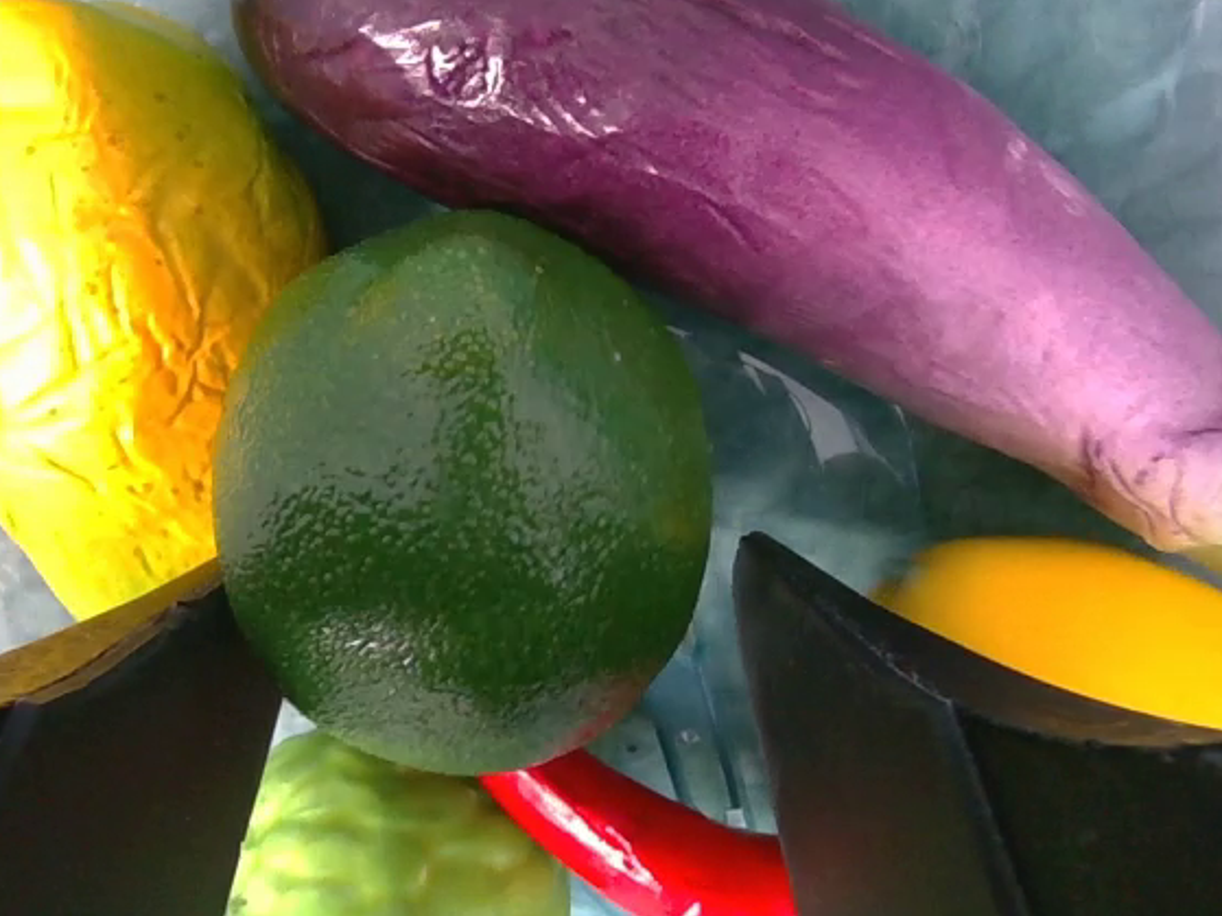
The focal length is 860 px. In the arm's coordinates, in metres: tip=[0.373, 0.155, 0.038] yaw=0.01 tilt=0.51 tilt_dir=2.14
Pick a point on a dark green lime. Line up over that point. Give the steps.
Dark green lime: pixel (462, 495)
Where the gripper would land: (513, 550)
Error right in the image ~ 0.011 m (as if seen from straight overhead; perspective puts the point's pixel left of the landing spot)
Error up in the image ~ 0.038 m
Image right, in the arm's axes = (cos(yaw), sin(yaw)) = (cos(0.01), sin(0.01)) = (1.000, 0.010)
Image up, in the arm's axes = (-sin(yaw), cos(yaw)) = (-0.010, 1.000)
Move = error right * image right + error up * image up = 0.011 * (1.000, 0.010) + 0.038 * (-0.010, 1.000) = (0.011, 0.038) m
Goal = tip + move = (0.373, 0.155) + (0.011, 0.038) = (0.384, 0.193) m
Distance to move = sqrt(0.011**2 + 0.038**2) = 0.040 m
Lined up to begin with (within 0.02 m)? 0.040 >= 0.02, so no
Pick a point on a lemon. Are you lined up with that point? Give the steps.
Lemon: pixel (1076, 624)
Where the gripper would land: (513, 550)
Error right in the image ~ 0.083 m
Error up in the image ~ 0.011 m (as if seen from straight overhead; perspective puts the point's pixel below the landing spot)
Image right, in the arm's axes = (cos(yaw), sin(yaw)) = (cos(0.01), sin(0.01)) = (1.000, 0.010)
Image up, in the arm's axes = (-sin(yaw), cos(yaw)) = (-0.010, 1.000)
Move = error right * image right + error up * image up = 0.083 * (1.000, 0.010) + 0.011 * (-0.010, 1.000) = (0.083, 0.012) m
Goal = tip + move = (0.373, 0.155) + (0.083, 0.012) = (0.456, 0.167) m
Distance to move = sqrt(0.083**2 + 0.012**2) = 0.084 m
Lined up (within 0.02 m)? 0.084 >= 0.02, so no
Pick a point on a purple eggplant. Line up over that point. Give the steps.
Purple eggplant: pixel (768, 208)
Where the gripper would land: (513, 550)
Error right in the image ~ 0.038 m
Error up in the image ~ 0.063 m
Image right, in the arm's axes = (cos(yaw), sin(yaw)) = (cos(0.01), sin(0.01)) = (1.000, 0.010)
Image up, in the arm's axes = (-sin(yaw), cos(yaw)) = (-0.010, 1.000)
Move = error right * image right + error up * image up = 0.038 * (1.000, 0.010) + 0.063 * (-0.010, 1.000) = (0.037, 0.063) m
Goal = tip + move = (0.373, 0.155) + (0.037, 0.063) = (0.410, 0.218) m
Distance to move = sqrt(0.037**2 + 0.063**2) = 0.073 m
Lined up to begin with (within 0.02 m)? 0.073 >= 0.02, so no
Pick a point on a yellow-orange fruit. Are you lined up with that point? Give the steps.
Yellow-orange fruit: pixel (47, 296)
Where the gripper would land: (513, 550)
Error right in the image ~ -0.046 m
Error up in the image ~ 0.051 m
Image right, in the arm's axes = (cos(yaw), sin(yaw)) = (cos(0.01), sin(0.01)) = (1.000, 0.010)
Image up, in the arm's axes = (-sin(yaw), cos(yaw)) = (-0.010, 1.000)
Move = error right * image right + error up * image up = -0.046 * (1.000, 0.010) + 0.051 * (-0.010, 1.000) = (-0.047, 0.051) m
Goal = tip + move = (0.373, 0.155) + (-0.047, 0.051) = (0.326, 0.206) m
Distance to move = sqrt((-0.047)**2 + 0.051**2) = 0.069 m
Lined up (within 0.02 m)? 0.069 >= 0.02, so no
